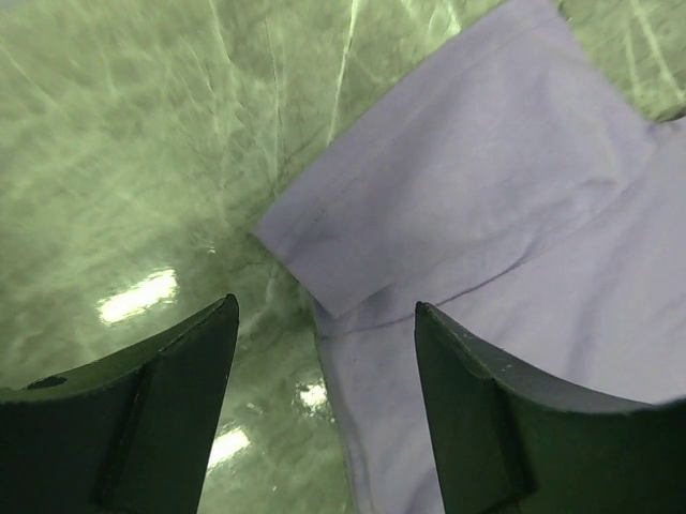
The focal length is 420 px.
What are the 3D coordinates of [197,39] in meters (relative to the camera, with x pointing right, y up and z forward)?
(-0.061, 0.094, 0.177)

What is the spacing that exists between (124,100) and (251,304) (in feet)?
0.332

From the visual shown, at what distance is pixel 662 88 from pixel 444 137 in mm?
141

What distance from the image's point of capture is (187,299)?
183 mm

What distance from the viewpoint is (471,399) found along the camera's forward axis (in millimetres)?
85

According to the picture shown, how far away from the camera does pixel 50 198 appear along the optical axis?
0.555 feet

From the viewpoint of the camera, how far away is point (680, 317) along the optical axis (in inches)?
9.61

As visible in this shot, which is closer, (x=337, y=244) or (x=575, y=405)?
(x=575, y=405)

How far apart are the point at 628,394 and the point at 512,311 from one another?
0.311 ft

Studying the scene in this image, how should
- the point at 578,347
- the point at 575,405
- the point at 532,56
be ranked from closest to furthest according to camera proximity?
the point at 575,405
the point at 532,56
the point at 578,347

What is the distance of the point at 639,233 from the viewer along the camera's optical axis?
231mm

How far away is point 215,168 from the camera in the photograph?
0.182 metres

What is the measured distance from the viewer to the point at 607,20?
0.722 feet

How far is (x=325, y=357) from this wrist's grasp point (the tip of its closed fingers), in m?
0.057

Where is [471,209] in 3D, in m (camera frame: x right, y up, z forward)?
(0.060, 0.023, 0.194)

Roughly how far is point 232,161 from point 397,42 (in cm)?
9.6

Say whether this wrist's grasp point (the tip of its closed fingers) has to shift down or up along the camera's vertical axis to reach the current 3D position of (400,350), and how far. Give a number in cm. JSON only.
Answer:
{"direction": "down", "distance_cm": 2.7}

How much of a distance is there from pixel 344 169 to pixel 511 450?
0.149 metres

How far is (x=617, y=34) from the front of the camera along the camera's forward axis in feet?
0.728

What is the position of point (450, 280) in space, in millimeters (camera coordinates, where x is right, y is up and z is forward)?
(55, -10, 209)

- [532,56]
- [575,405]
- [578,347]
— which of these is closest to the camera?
[575,405]

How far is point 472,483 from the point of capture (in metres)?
0.084

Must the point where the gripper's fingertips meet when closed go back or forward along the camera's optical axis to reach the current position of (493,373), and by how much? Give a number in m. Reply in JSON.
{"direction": "back", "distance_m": 0.065}

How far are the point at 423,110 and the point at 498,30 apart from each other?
5.7 cm

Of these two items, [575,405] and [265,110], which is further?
[265,110]

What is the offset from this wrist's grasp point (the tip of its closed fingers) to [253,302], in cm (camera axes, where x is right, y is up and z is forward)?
(-3.4, -0.2, 4.1)
